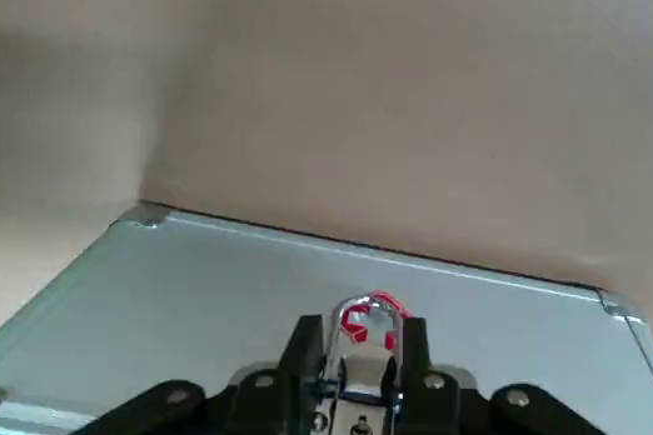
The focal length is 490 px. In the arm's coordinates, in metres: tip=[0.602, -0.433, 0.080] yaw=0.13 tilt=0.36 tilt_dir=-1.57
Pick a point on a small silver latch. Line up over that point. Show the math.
Small silver latch: pixel (358, 429)
Going straight down, the gripper lands at: (383, 212)
Gap right in the image ≈ 0.001 m
Gap up in the image ≈ -0.010 m
Image right, in the arm's axes = (cos(yaw), sin(yaw)) = (cos(0.13), sin(0.13)) = (0.992, 0.130)
Image up, in the arm's axes = (-sin(yaw), cos(yaw)) = (-0.130, 0.992)
Move = gap right × image right + gap up × image up = 0.001 × (0.992, 0.130) + (-0.010) × (-0.130, 0.992) = (0.002, -0.010) m
New position = tip + move = (0.602, -0.433) + (0.002, -0.010) = (0.604, -0.443) m
Distance to move = √(0.002² + (-0.010)²) = 0.010 m
Lined up before the move (within 0.02 m)? 0.010 < 0.02, so yes
